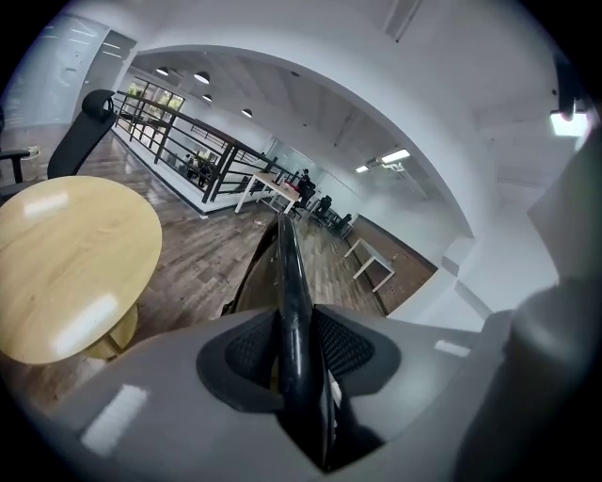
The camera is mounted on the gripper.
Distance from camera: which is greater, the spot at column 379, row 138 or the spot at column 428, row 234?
the spot at column 379, row 138
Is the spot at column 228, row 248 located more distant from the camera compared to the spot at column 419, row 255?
no
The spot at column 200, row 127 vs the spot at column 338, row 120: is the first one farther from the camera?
no
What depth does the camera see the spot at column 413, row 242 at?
~2.83 m
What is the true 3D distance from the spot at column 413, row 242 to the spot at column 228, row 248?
~3.81 m
